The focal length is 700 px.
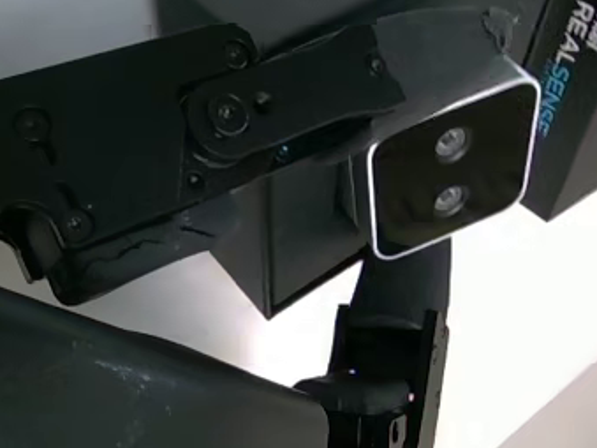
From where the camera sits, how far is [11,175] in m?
0.07

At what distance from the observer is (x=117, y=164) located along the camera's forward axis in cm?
8.1

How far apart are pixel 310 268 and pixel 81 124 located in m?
0.10

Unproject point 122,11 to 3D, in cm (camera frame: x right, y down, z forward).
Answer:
(-3.6, -4.3, 14.0)

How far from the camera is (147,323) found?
0.21 m

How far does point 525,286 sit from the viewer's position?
0.44 m

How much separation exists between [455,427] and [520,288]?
0.594 ft

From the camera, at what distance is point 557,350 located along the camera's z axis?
2.065 feet

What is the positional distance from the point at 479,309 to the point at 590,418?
605 millimetres

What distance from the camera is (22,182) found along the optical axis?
7.6 centimetres

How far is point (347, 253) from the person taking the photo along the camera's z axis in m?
0.18

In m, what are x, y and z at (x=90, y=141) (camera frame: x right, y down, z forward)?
(-0.024, -0.010, 0.080)

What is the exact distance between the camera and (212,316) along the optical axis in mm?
233

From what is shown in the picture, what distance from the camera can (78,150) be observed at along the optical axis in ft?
0.26

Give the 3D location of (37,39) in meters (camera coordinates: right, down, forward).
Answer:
(-0.051, -0.036, 0.132)
